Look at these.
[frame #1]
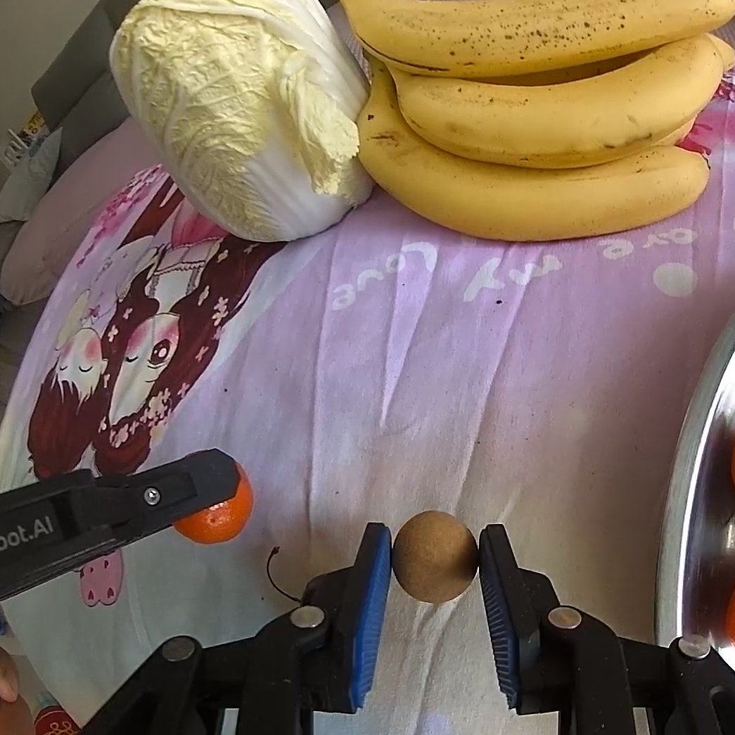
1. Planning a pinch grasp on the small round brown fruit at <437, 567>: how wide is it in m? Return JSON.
{"estimate_m": 0.026}
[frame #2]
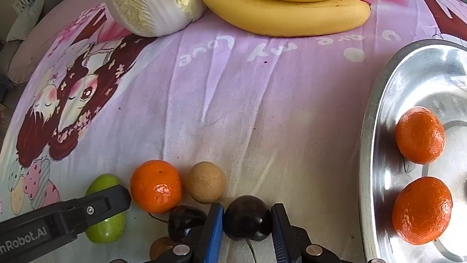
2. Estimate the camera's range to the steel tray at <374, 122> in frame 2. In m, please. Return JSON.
{"estimate_m": 0.104}
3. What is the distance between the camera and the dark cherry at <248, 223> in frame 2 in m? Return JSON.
{"estimate_m": 0.112}
